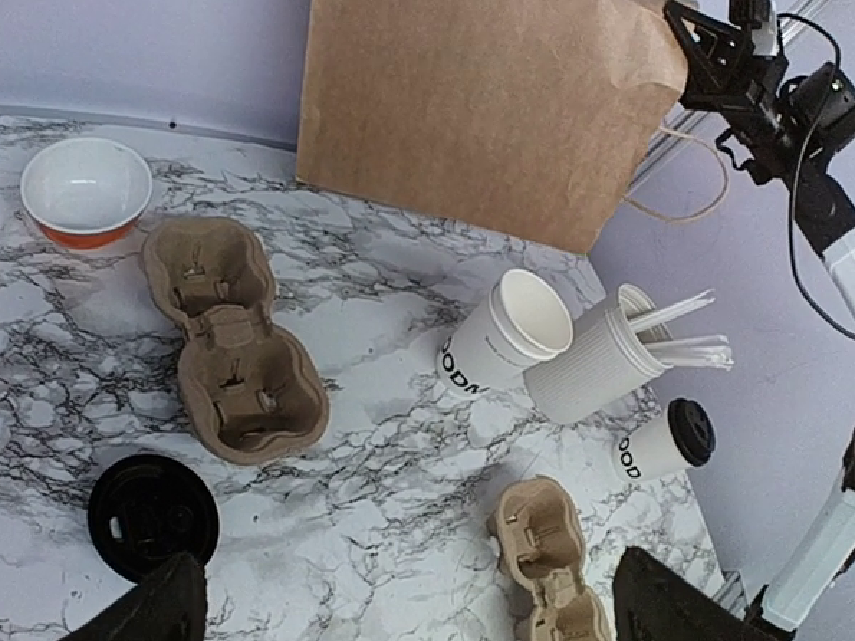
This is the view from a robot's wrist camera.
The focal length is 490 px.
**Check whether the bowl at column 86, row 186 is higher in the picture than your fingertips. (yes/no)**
yes

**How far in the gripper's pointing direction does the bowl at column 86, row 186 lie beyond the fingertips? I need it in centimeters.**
31.9 cm

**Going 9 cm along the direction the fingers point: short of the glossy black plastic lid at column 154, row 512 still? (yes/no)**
yes

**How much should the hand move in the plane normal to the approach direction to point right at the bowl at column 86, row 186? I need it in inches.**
left 11.3 in, up 2.2 in

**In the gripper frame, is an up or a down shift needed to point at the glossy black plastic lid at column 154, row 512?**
down

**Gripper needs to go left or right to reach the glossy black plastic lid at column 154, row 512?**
left

